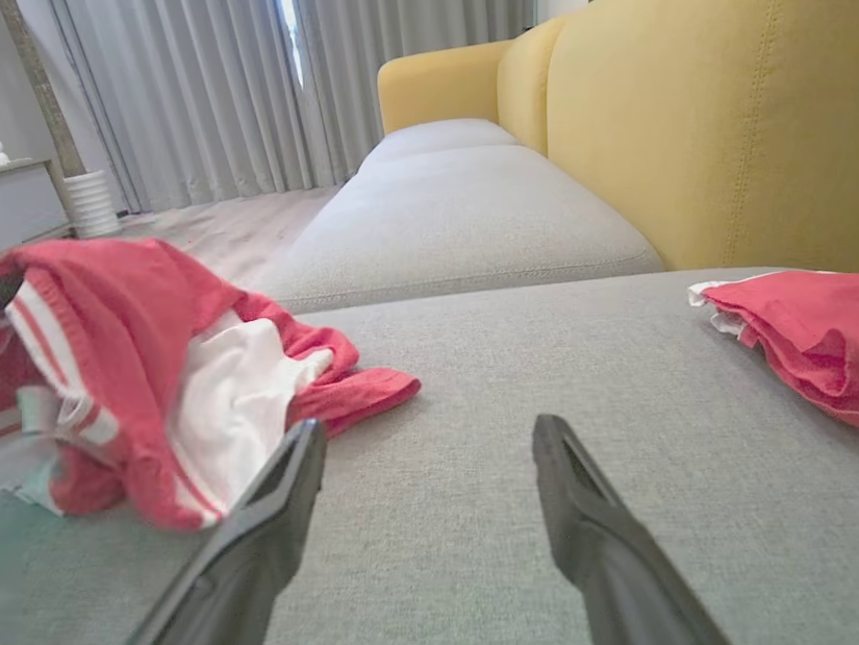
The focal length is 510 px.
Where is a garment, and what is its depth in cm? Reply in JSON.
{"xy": [142, 365], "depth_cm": 24.8}
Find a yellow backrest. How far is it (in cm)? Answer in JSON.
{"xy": [784, 107], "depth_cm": 49.3}
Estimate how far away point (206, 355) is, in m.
0.30
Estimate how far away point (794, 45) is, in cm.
46.7
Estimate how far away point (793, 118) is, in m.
0.49
